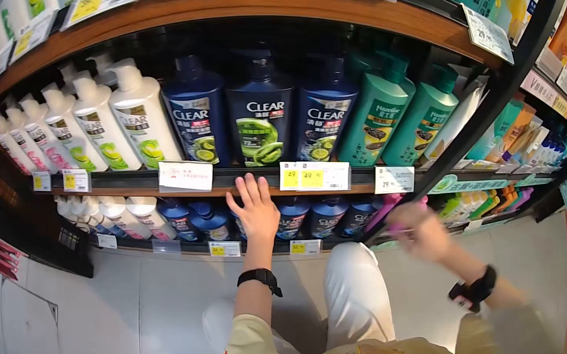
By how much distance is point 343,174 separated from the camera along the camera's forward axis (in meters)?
0.418

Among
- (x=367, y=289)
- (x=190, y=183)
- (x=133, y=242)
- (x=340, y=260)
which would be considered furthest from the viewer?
(x=133, y=242)

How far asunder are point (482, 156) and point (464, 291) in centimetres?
33.1

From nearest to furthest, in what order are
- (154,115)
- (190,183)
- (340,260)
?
(154,115) → (190,183) → (340,260)

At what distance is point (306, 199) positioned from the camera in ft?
1.791

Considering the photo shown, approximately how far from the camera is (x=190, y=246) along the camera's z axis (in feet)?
2.232

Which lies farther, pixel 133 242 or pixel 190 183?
pixel 133 242

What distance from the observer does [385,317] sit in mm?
432

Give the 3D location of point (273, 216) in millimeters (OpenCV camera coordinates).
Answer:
(-19, 75, 450)

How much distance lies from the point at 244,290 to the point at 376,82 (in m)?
0.363

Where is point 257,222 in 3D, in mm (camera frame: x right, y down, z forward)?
(-48, 83, 429)

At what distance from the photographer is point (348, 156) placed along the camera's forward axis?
0.423 metres

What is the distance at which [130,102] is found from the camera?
26.6 cm

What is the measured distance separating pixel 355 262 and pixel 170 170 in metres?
0.428

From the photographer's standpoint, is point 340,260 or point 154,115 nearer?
point 154,115

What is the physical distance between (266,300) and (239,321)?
0.064 meters

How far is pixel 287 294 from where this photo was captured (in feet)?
2.297

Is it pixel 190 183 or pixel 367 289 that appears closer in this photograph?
pixel 190 183

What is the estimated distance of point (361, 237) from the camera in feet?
2.423

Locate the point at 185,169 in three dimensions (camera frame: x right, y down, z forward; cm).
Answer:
(-17.2, -1.3, 39.4)

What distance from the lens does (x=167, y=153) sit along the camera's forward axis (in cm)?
37.9

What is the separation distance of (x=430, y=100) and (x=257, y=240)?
1.266 ft

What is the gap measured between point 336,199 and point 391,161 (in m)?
0.157
